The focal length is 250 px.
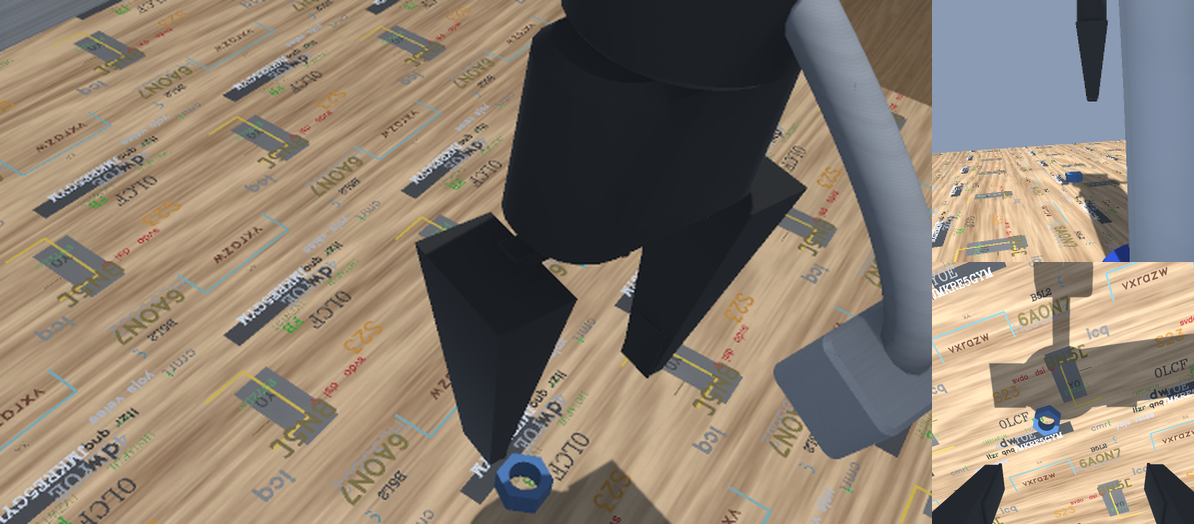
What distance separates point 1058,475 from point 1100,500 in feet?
0.207

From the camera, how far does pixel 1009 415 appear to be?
267mm

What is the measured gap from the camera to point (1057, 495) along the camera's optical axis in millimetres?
306

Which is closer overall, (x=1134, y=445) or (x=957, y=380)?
(x=957, y=380)

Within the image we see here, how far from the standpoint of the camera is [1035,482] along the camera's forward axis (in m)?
0.300

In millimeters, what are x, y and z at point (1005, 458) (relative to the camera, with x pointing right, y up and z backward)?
(-63, -73, -288)

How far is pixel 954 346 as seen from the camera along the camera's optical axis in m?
0.242

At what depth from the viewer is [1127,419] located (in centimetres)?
26.5

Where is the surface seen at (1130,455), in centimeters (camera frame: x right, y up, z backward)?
(7.7, -7.0, -28.2)

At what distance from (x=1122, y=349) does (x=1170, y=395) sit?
0.071 metres

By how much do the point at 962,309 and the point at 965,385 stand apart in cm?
7.1

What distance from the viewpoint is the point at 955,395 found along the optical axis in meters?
0.260

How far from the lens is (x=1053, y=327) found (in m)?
0.232

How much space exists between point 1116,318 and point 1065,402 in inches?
3.82

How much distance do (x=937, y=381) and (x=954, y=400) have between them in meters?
0.024

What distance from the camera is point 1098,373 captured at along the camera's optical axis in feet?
0.811

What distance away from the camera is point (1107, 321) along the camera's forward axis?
0.229m

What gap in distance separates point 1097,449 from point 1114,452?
0.020 metres

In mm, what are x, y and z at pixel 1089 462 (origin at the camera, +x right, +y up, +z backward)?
(31, -80, -288)
